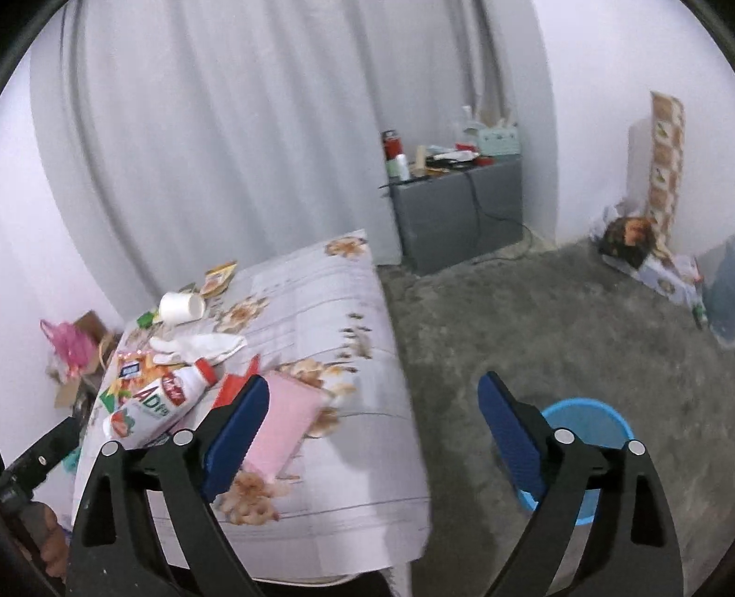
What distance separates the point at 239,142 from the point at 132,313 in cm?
100.1

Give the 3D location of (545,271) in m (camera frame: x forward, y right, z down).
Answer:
(1.028, 0.737, -0.114)

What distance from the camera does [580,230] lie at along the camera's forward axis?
1.096 metres

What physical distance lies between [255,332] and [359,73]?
974mm

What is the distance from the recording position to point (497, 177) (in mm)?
1007

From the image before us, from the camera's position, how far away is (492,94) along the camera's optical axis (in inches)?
39.75

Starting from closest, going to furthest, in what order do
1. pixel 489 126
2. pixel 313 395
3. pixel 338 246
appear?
pixel 313 395 < pixel 338 246 < pixel 489 126

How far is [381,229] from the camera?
121.4 cm

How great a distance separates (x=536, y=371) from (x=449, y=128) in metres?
1.093

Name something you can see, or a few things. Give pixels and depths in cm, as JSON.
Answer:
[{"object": "blue bin", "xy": [595, 429], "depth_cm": 40.6}, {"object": "bottle", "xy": [157, 406], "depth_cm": 28.6}, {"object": "grey cabinet", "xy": [460, 210], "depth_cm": 106.3}]

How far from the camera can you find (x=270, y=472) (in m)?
0.248

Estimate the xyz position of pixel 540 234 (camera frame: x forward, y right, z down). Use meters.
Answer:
(1.169, 0.823, -0.312)

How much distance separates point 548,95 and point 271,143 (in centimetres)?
110.8

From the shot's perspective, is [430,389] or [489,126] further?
[489,126]

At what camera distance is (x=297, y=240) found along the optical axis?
1.206m

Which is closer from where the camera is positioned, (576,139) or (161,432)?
(161,432)

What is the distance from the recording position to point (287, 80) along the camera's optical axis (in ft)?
2.607

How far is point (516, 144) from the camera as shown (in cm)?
97.5
